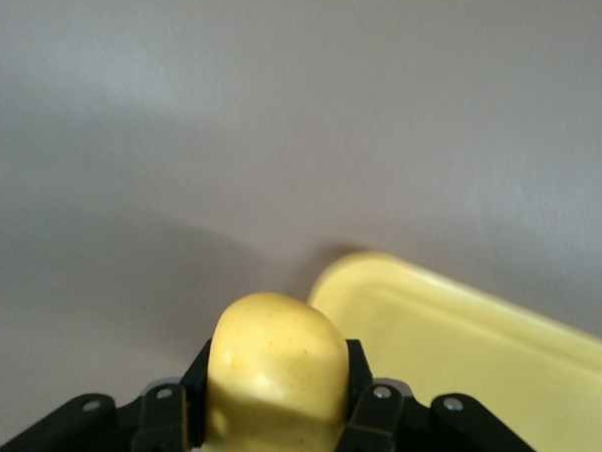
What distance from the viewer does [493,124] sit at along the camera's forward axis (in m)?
0.234

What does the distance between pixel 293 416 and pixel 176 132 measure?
193mm

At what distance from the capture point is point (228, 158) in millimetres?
250

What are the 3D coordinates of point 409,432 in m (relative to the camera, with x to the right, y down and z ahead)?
(0.030, 0.057, 0.104)

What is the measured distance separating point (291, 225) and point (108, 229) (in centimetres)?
12.4

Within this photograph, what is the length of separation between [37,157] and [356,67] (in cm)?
21.8

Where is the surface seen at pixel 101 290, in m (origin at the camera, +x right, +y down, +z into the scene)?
(-0.138, 0.045, 0.268)

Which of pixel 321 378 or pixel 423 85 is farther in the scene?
pixel 423 85

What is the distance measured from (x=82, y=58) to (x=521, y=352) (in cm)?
34.6

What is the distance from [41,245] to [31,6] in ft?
0.505

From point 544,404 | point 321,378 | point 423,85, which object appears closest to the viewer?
point 321,378

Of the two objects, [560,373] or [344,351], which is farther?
[560,373]

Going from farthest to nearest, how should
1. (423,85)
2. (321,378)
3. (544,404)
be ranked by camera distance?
1. (544,404)
2. (423,85)
3. (321,378)

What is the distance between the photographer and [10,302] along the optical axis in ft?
0.900

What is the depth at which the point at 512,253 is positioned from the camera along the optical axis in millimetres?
242

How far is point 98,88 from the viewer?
9.88 inches

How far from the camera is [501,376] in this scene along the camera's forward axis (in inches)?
10.02

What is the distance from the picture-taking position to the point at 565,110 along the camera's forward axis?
23.0cm

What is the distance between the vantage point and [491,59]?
0.751ft

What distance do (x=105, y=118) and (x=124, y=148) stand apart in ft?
0.074

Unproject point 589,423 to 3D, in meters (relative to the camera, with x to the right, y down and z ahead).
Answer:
(0.195, 0.134, 0.254)

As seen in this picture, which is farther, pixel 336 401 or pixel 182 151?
pixel 182 151

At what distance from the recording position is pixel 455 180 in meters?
0.239
